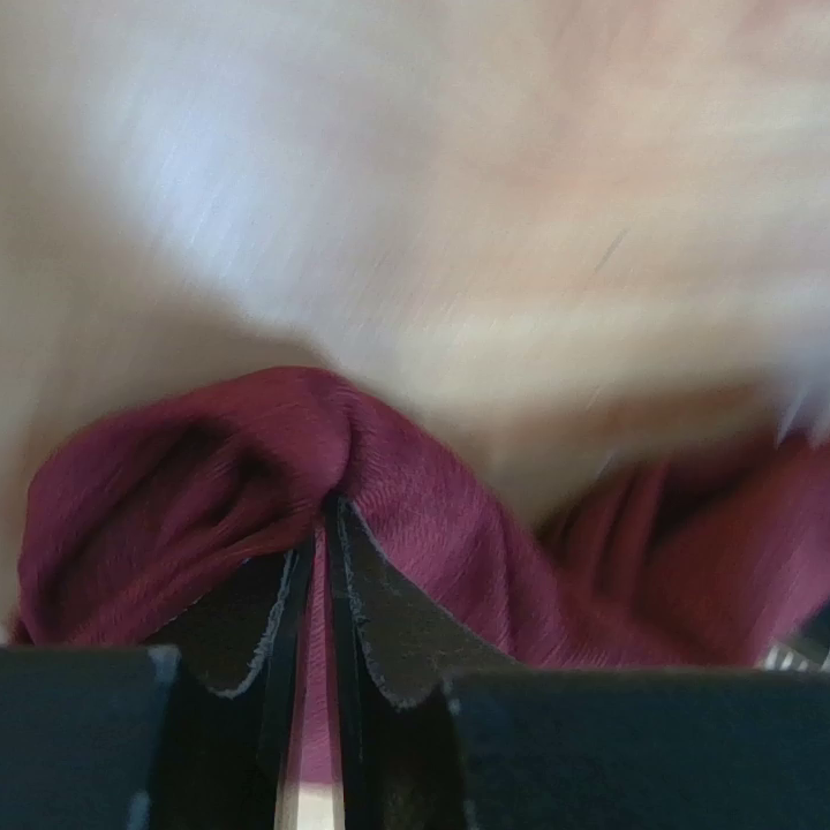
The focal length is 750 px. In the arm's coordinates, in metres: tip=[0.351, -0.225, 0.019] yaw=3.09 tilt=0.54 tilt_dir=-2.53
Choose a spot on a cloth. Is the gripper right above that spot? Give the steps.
Cloth: at (703, 551)
Where the gripper would land: (297, 489)
Error right in the image ≈ 0.109 m
Error up in the image ≈ -0.039 m
Image right, in the arm's axes = (cos(yaw), sin(yaw)) = (cos(3.09), sin(3.09)) = (-0.999, 0.052)
Image up, in the arm's axes = (-sin(yaw), cos(yaw)) = (-0.052, -0.999)
Move = error right × image right + error up × image up = 0.109 × (-0.999, 0.052) + (-0.039) × (-0.052, -0.999) = (-0.107, 0.045) m
New position = tip + move = (0.351, -0.225) + (-0.107, 0.045) = (0.244, -0.180) m
Length of the move = √((-0.107)² + 0.045²) = 0.116 m
Lined up (within 0.02 m)? 0.116 ≥ 0.02, so no
